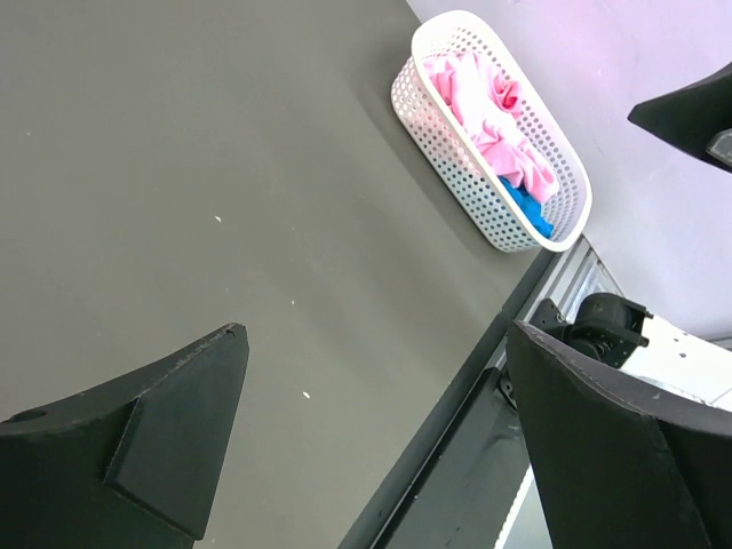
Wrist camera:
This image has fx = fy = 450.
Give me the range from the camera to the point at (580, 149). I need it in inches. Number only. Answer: 29.9
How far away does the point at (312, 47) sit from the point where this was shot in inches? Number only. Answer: 22.4
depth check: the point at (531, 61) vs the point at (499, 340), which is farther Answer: point at (531, 61)
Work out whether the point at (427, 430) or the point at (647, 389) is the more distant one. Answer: point at (427, 430)
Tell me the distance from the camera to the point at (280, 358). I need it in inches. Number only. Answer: 16.5
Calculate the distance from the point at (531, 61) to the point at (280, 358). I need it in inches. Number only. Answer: 25.0
